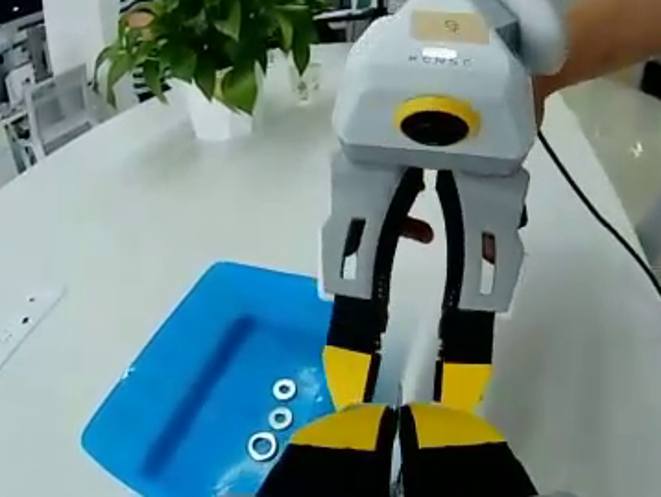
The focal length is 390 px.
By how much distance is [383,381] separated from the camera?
0.246 m

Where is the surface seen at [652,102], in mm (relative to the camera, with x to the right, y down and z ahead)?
(4066, -1877, 3481)

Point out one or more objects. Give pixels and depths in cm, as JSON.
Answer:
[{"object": "container", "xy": [194, 383], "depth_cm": 25.1}]

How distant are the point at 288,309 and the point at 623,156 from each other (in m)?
3.133

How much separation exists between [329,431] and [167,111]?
100.6 cm

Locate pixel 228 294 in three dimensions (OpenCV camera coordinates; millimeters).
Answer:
(-77, 34, 284)

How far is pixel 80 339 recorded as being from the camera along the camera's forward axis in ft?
0.982

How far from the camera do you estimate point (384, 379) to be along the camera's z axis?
24.7 cm

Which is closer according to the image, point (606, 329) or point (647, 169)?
point (606, 329)

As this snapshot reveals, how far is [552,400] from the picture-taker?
208 millimetres

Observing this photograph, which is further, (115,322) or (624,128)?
(624,128)

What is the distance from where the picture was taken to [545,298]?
0.922ft

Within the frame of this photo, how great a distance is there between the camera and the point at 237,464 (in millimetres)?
204

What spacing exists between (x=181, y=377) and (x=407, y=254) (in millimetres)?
220

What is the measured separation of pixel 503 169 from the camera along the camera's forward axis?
0.475 feet

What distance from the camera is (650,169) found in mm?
2133

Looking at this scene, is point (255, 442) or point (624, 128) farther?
point (624, 128)

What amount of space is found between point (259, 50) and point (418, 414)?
0.561m
